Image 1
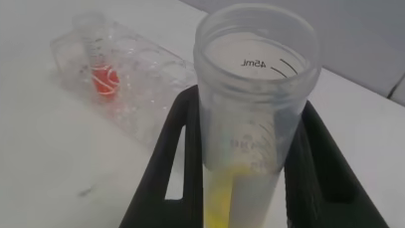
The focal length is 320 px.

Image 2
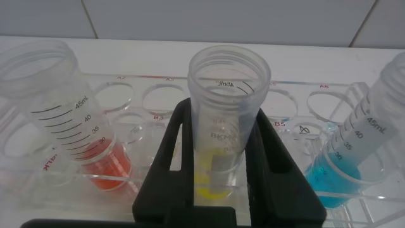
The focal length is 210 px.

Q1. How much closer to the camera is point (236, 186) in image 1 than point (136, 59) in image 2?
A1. 169 mm.

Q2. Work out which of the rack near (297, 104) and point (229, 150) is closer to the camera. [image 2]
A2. Point (229, 150).

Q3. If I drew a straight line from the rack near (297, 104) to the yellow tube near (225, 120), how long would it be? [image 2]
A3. Around 167 mm.

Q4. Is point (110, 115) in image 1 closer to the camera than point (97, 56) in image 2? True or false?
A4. False.

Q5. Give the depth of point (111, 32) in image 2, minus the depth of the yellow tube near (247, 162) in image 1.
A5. 212 mm.

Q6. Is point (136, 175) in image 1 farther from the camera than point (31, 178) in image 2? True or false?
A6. True.

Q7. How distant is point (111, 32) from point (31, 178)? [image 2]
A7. Around 234 mm.

